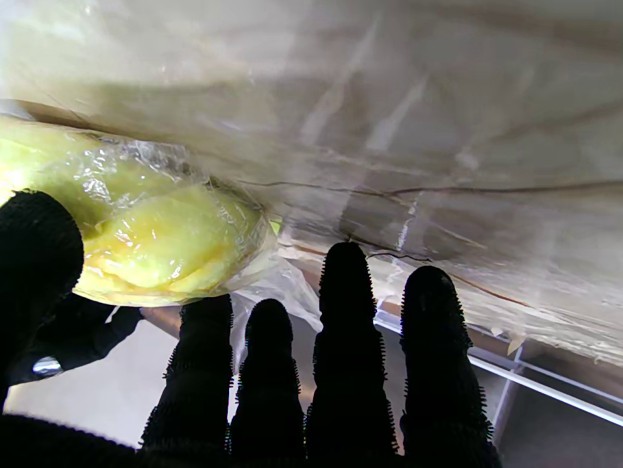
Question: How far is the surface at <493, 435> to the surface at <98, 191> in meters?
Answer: Approx. 0.551 meters

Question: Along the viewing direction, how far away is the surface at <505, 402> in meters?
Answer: Approx. 0.478 meters

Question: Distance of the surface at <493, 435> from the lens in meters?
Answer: Approx. 0.470 meters

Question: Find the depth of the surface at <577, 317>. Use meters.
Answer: Approx. 0.137 meters

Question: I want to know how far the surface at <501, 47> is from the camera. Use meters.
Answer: Approx. 0.033 meters

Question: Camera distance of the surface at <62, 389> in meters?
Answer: Approx. 0.742 meters

